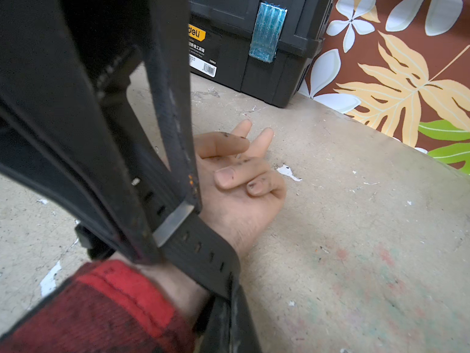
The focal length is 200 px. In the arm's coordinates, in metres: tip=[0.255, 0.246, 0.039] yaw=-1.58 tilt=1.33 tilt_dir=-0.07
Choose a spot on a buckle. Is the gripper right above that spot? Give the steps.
Buckle: pixel (172, 222)
Where the gripper would land: (229, 299)
Gap right in the picture: about -0.030 m
Gap up in the picture: about 0.011 m
Picture right, in the arm's axes = (cos(yaw), sin(yaw)) = (cos(-1.58), sin(-1.58)) = (-0.009, -1.000)
Picture up, in the arm's axes = (-sin(yaw), cos(yaw)) = (1.000, -0.009)
Move = gap right * picture right + gap up * picture up = -0.030 * (-0.009, -1.000) + 0.011 * (1.000, -0.009) = (0.011, 0.030) m
Target = tip + move = (0.255, 0.246) + (0.011, 0.030) = (0.266, 0.276) m
Length of the move = sqrt(0.011^2 + 0.030^2) = 0.032 m
Lined up (within 0.02 m)? 0.032 >= 0.02, so no
